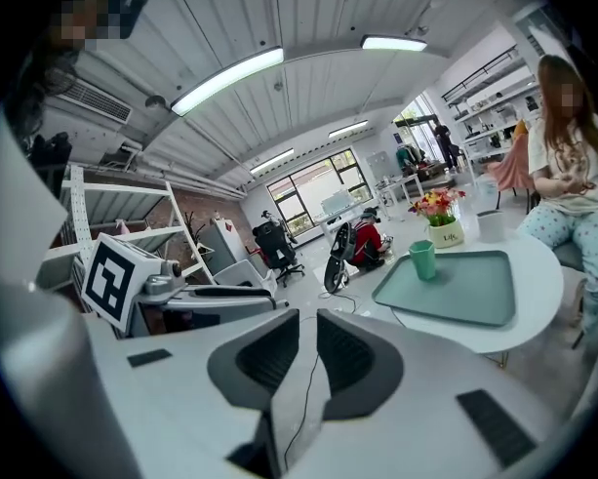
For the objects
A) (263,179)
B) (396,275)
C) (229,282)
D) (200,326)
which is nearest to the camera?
(200,326)

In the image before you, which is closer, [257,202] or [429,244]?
[429,244]

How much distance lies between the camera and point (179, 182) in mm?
1964

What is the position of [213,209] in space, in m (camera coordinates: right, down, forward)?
(-1.978, -0.686, 3.103)

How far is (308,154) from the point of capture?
172.18 inches

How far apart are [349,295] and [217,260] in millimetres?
1913

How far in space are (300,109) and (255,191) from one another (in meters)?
2.820

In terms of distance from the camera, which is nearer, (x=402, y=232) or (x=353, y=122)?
(x=402, y=232)

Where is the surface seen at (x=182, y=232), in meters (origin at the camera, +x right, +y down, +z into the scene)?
(-1.186, -0.064, 1.295)

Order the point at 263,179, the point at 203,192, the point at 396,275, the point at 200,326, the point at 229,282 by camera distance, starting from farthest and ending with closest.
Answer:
the point at 263,179 > the point at 203,192 > the point at 229,282 > the point at 396,275 > the point at 200,326

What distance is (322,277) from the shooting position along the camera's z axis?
7.123ft

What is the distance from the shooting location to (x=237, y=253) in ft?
7.357

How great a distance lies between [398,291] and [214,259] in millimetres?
2356

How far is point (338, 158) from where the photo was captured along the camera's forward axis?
441.5 centimetres

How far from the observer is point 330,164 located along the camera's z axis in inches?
175.64

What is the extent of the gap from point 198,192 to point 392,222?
4196 millimetres

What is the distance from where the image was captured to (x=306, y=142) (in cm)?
369.4

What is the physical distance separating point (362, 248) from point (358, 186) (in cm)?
375.2

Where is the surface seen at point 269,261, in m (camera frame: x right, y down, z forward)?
(-0.498, 0.382, 2.471)

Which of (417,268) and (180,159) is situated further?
(180,159)

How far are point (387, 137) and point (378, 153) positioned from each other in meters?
0.946

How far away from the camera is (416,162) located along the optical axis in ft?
13.267

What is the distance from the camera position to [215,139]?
2.030 metres
